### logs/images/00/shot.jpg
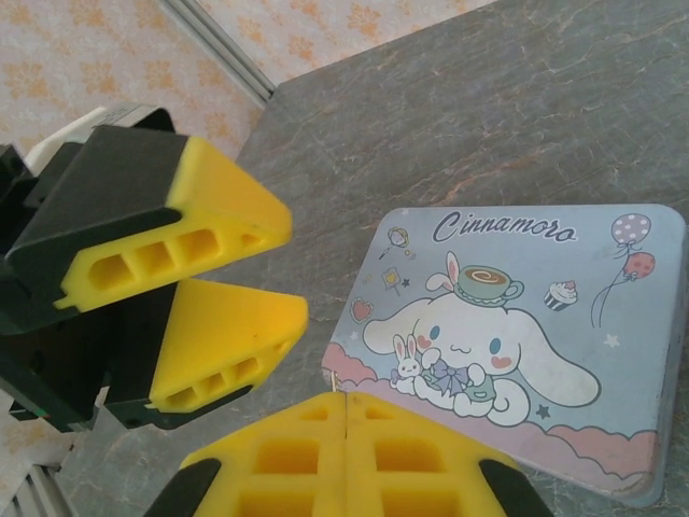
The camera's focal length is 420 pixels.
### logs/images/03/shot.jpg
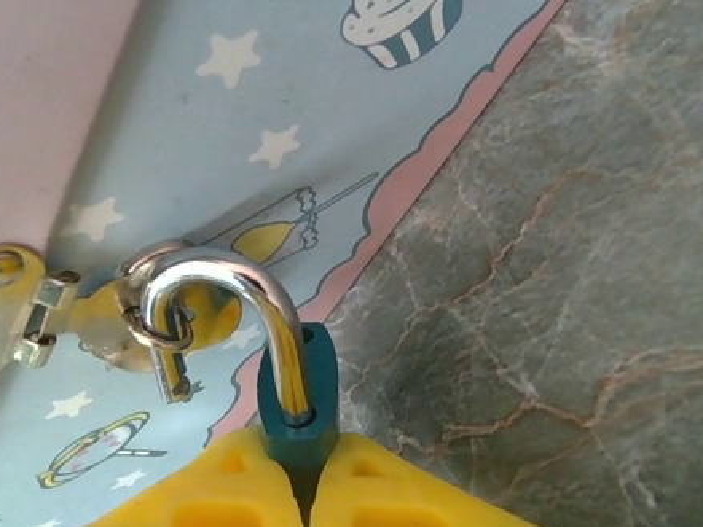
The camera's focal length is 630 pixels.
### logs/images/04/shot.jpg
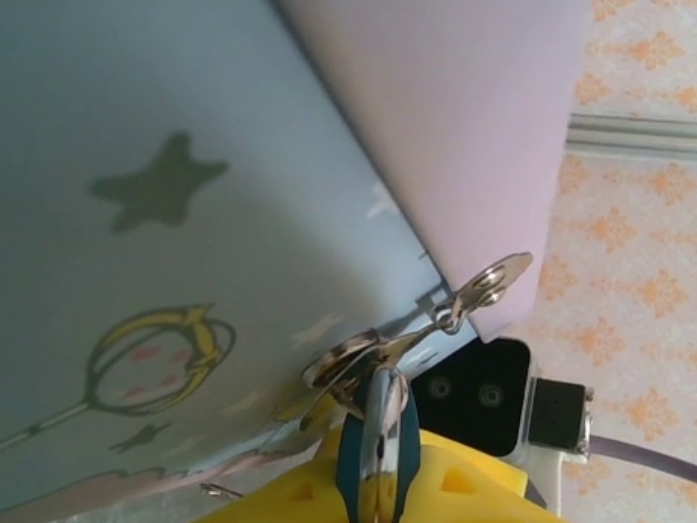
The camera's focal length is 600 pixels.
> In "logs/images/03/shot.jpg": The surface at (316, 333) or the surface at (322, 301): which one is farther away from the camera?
the surface at (322, 301)
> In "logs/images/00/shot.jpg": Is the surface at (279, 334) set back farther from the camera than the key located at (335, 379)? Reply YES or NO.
NO
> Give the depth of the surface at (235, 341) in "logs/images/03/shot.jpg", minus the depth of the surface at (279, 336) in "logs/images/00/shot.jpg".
-5.2 cm
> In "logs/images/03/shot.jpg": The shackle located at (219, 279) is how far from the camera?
roughly 7.8 cm
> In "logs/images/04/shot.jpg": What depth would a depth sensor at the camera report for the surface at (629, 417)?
roughly 64.5 cm
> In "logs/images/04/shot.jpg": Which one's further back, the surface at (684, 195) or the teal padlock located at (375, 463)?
the surface at (684, 195)
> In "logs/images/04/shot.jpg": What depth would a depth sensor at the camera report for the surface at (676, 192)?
roughly 71.7 cm
